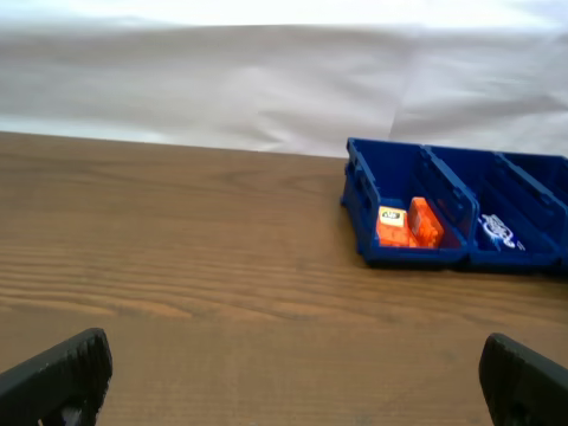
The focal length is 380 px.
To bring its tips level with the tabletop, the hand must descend 166mm.
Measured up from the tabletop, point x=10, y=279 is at 0mm.
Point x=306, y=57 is 146mm above the tabletop.
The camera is 248mm above the tabletop.
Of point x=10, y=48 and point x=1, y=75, point x=10, y=48 is higher.
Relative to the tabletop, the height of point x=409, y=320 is 0mm.
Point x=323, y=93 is 100mm above the tabletop.
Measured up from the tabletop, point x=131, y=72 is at 102mm.
